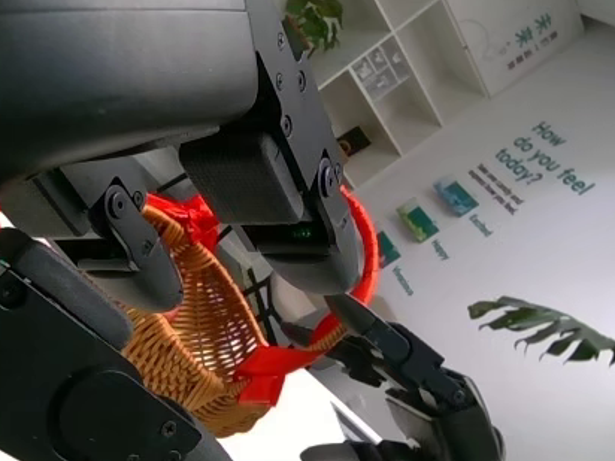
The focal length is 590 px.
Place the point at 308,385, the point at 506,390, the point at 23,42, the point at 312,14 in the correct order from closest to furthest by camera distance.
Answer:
the point at 23,42, the point at 308,385, the point at 506,390, the point at 312,14

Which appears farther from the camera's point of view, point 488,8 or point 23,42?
point 488,8

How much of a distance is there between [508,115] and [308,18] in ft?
4.521

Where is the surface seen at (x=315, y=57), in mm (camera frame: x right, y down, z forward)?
(43, -1109, 3900)

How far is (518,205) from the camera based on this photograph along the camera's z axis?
341.9cm

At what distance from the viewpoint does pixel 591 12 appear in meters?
3.857

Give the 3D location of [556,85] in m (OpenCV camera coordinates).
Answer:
(1.494, -0.872, 3.796)

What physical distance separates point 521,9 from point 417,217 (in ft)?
4.661

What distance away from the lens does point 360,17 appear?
3.912 m

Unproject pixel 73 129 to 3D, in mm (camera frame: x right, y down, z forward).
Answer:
(-27, -12, 68)

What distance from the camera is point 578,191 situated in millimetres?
3278

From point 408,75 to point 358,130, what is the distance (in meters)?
0.506

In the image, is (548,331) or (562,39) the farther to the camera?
(562,39)

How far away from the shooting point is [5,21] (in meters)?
0.061

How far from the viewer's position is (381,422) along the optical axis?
298.4 cm

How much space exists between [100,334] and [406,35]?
13.295ft

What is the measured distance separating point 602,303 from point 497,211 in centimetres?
81.1

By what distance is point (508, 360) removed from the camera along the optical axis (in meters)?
2.910

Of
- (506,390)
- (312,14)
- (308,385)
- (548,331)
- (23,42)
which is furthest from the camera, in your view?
(312,14)

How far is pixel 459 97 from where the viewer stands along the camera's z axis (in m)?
4.171

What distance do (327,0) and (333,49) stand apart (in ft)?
0.975

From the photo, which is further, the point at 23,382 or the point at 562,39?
the point at 562,39

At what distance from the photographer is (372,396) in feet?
10.159
